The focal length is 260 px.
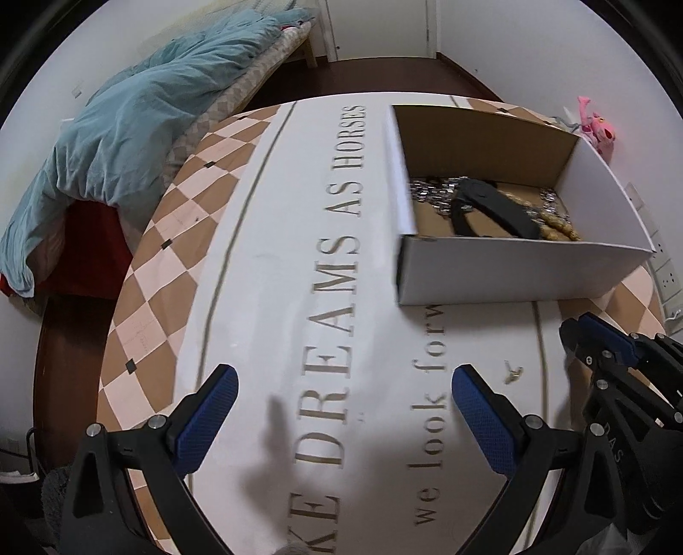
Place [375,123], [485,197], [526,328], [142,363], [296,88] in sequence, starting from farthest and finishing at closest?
[296,88]
[375,123]
[142,363]
[526,328]
[485,197]

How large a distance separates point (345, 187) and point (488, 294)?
0.461ft

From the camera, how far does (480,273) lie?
0.370ft

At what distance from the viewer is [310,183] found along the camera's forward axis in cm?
21.6

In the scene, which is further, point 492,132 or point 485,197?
point 492,132

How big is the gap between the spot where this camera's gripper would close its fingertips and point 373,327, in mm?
32

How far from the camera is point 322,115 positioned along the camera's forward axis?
0.905 ft

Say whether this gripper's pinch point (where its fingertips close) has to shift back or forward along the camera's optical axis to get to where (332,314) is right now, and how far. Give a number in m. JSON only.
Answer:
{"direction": "forward", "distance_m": 0.030}

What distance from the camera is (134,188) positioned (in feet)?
0.784

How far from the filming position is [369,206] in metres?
0.195

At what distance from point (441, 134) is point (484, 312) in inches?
5.17

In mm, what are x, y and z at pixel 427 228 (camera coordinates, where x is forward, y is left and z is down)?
(178, -61, -44)

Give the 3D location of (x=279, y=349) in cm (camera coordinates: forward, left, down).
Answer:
(15.5, 3.9, 3.7)

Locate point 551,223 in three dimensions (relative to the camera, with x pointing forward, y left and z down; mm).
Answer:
(163, -175, -56)

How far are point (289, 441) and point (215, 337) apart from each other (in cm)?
8.5

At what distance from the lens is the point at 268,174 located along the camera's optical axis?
232mm

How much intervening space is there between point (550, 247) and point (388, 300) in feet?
0.325

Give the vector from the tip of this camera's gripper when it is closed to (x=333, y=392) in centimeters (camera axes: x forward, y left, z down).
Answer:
(0.9, 0.5, 2.3)

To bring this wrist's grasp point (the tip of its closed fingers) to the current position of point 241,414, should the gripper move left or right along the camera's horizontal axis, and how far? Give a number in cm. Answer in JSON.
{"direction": "left", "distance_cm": 6.1}

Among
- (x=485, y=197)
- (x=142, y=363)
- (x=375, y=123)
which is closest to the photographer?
(x=485, y=197)

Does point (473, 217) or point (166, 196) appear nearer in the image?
point (473, 217)

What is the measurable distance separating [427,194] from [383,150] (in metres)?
0.076

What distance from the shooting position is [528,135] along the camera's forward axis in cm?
14.1

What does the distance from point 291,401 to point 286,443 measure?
2.6cm

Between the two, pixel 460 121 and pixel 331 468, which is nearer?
pixel 331 468

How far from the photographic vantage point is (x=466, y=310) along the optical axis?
0.150m

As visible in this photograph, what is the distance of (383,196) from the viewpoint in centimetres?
19.8
